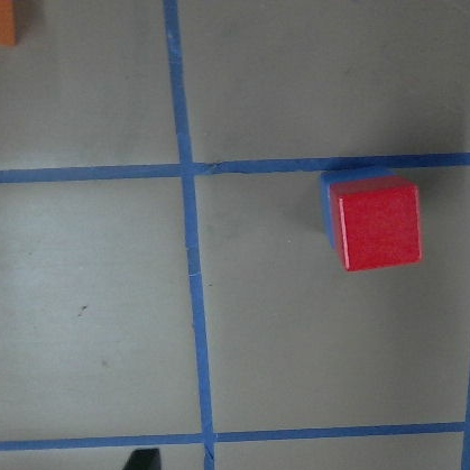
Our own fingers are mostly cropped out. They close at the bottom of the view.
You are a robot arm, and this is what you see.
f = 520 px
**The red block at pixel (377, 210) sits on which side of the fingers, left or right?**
right

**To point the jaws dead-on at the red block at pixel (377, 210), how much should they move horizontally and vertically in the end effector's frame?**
right: 4.7 cm, then up: 7.6 cm

